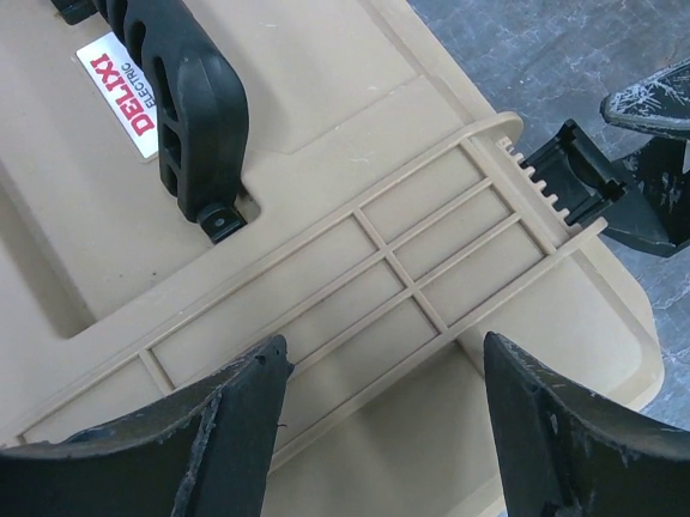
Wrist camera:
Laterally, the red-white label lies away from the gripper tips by 11 cm to the left.
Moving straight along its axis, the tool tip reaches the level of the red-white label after 11 cm.
